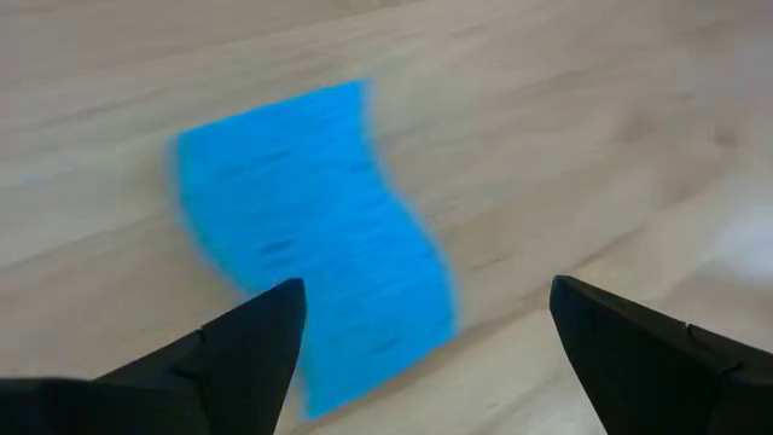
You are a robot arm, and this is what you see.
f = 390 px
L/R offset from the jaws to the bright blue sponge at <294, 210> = Left: 4.5cm
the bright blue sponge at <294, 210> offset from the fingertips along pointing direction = 3.7cm
